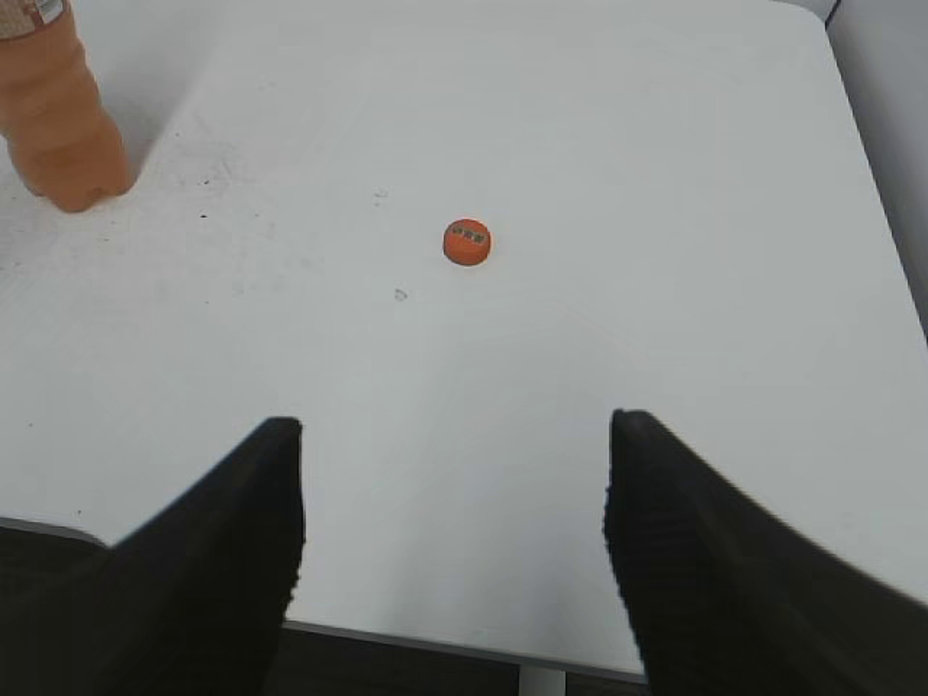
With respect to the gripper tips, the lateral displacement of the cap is 0.4 in to the right.
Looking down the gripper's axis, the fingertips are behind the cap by 12.0 in.
